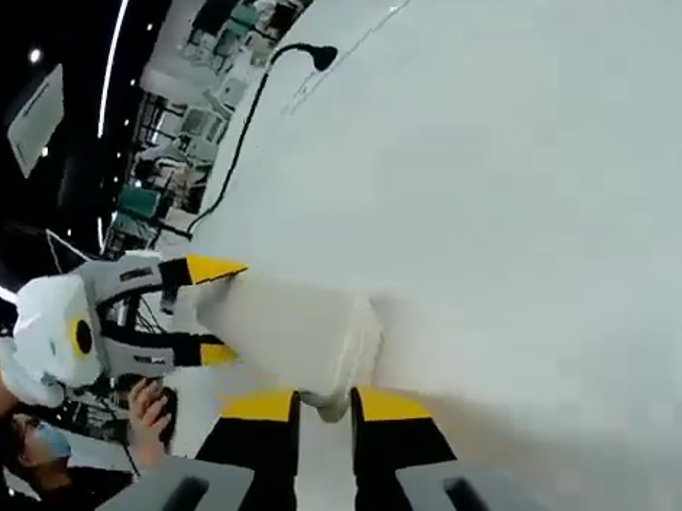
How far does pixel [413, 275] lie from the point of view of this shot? about 147 mm
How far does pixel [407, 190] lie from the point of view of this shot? about 167 mm
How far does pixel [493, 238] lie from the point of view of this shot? about 118 mm
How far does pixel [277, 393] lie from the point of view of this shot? about 103 mm
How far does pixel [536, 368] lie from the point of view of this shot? about 87 mm
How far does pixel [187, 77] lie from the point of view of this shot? about 4646 mm
